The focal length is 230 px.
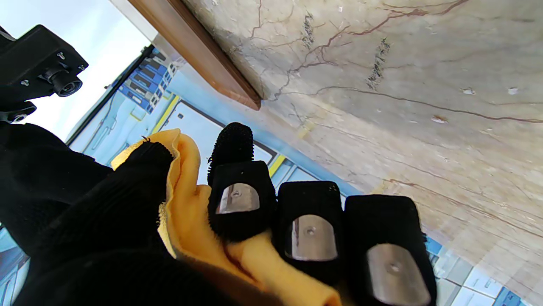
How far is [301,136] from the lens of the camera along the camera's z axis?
1.330 feet

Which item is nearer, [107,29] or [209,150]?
[209,150]

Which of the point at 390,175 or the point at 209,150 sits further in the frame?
the point at 209,150

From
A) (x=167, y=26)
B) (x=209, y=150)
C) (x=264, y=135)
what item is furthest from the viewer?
(x=209, y=150)

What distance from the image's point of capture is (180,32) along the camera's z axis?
0.368 meters

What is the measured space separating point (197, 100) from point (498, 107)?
813 millimetres

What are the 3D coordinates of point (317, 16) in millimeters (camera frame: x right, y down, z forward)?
(32, -89, 142)

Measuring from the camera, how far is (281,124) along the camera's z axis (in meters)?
0.439

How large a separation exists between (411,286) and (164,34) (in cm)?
51.7

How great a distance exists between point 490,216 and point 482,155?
88 mm

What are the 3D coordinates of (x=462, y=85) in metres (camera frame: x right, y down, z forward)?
(0.096, -0.037, 0.111)

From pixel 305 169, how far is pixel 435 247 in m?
0.261

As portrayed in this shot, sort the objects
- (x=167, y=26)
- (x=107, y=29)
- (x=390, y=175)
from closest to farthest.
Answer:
(x=390, y=175) < (x=167, y=26) < (x=107, y=29)

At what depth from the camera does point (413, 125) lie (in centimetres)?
16.3

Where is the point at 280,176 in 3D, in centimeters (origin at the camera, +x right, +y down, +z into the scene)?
(3.4, 3.5, 53.1)

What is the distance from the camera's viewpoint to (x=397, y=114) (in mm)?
166

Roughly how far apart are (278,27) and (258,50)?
65mm

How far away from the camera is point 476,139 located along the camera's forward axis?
0.436ft

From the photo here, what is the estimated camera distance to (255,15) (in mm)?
192

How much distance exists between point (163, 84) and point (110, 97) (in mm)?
257

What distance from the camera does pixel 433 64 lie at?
0.372 ft

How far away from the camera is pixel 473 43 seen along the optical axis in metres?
0.093

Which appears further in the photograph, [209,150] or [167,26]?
[209,150]
